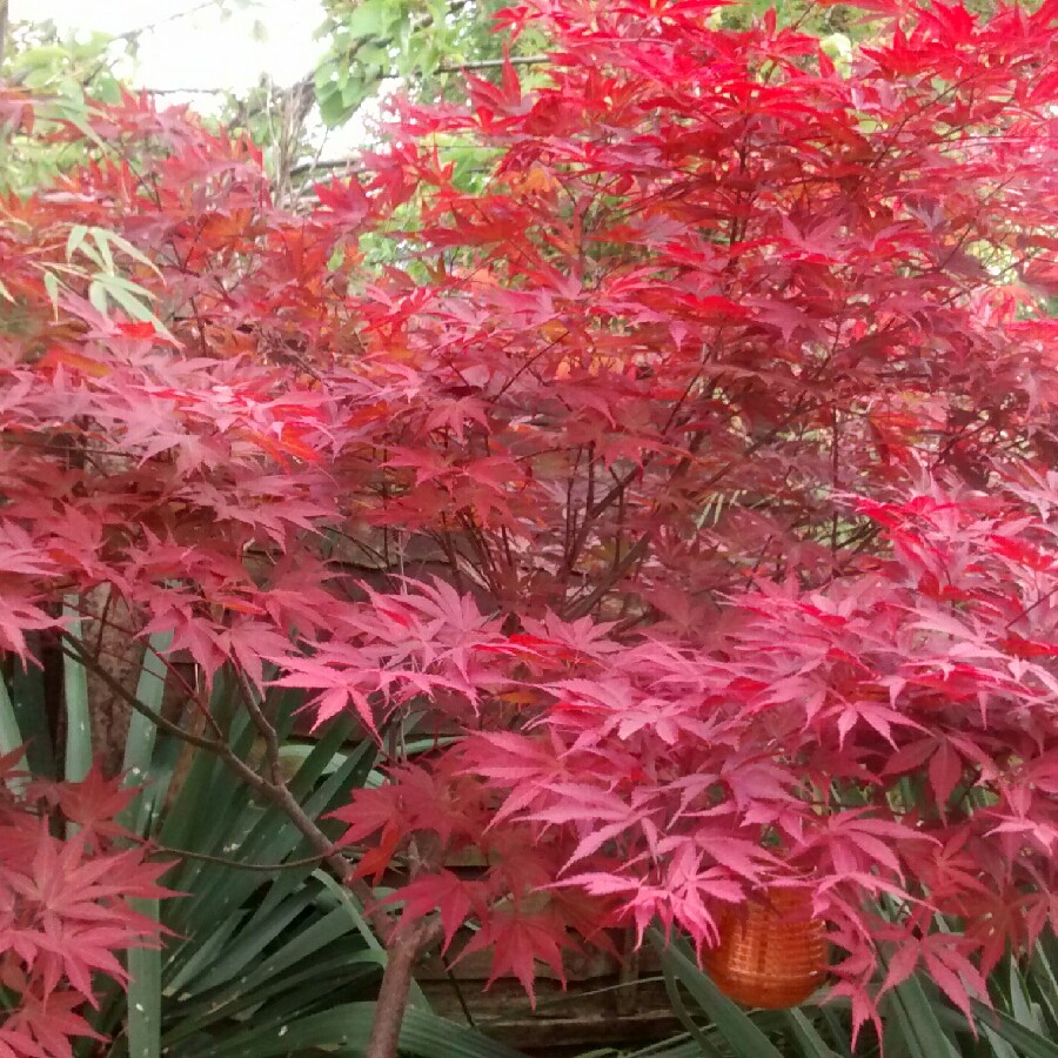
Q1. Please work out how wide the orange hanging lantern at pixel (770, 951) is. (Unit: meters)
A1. 0.09 m

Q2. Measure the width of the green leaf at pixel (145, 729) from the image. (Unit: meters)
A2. 0.03 m

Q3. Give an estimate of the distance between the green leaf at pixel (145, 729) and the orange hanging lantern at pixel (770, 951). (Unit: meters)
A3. 0.85 m

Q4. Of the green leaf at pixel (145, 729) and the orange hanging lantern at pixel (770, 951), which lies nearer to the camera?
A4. the orange hanging lantern

